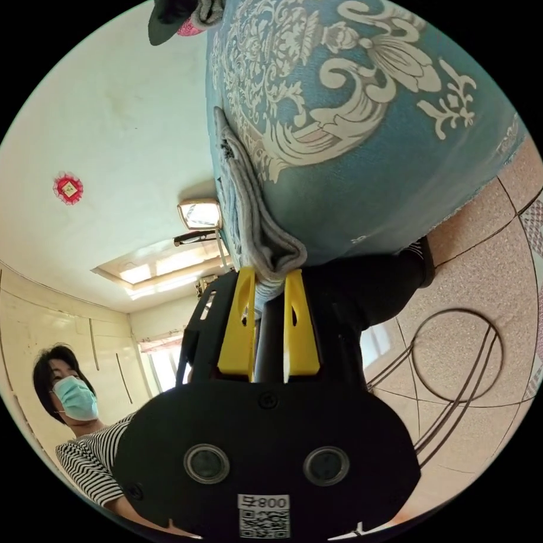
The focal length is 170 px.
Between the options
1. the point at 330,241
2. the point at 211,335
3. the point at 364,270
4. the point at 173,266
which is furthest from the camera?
the point at 173,266

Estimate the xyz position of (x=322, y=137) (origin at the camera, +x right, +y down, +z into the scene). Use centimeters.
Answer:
(3.2, -8.4, 8.2)

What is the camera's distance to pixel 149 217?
117.5 cm

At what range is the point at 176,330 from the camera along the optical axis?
3.159m

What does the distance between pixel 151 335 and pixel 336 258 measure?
4240 millimetres

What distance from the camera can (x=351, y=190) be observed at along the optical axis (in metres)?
0.105

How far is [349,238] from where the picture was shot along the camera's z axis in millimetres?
163

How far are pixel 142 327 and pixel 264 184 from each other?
172.33 inches

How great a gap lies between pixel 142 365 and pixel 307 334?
179.53 inches

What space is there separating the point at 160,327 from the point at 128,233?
278.0 cm

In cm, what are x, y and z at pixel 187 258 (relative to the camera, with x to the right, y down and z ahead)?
(-124.6, -19.9, 225.9)

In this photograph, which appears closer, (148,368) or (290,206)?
(290,206)

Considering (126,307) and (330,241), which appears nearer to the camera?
(330,241)

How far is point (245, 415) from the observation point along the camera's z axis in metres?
0.039

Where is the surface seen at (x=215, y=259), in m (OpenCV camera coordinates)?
(-0.917, -0.199, 2.591)

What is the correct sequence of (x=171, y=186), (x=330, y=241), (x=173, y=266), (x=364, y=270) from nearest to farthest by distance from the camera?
(x=330, y=241)
(x=364, y=270)
(x=171, y=186)
(x=173, y=266)

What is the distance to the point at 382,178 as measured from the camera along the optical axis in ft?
0.279

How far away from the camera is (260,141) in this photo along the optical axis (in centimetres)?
16.8

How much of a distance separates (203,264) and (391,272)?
2.674 m

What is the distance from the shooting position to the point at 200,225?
1.456m

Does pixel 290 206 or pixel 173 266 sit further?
pixel 173 266

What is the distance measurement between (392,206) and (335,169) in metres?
0.060

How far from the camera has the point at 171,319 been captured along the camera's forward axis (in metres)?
3.225
